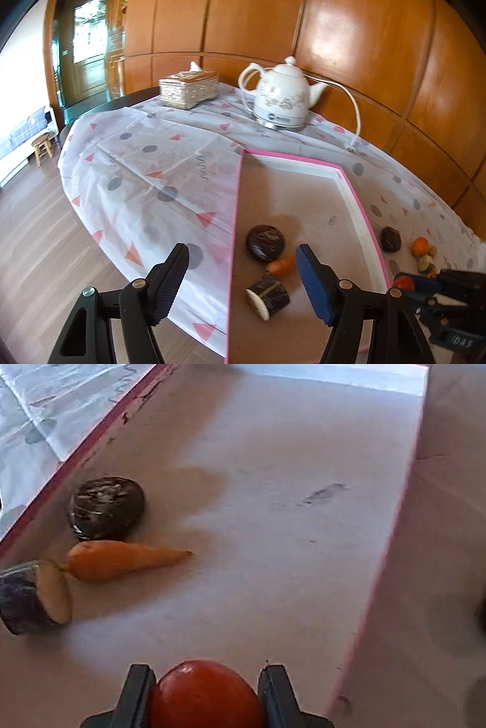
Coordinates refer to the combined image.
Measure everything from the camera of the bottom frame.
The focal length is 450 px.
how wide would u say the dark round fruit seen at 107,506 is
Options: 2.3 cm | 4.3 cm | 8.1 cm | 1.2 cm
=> 4.3 cm
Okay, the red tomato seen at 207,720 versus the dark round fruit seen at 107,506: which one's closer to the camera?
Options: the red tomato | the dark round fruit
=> the red tomato
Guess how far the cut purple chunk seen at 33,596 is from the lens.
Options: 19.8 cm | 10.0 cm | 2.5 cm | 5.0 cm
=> 19.8 cm
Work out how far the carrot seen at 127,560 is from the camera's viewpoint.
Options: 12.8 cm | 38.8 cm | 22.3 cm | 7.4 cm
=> 22.3 cm
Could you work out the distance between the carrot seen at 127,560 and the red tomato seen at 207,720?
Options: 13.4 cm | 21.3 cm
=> 13.4 cm
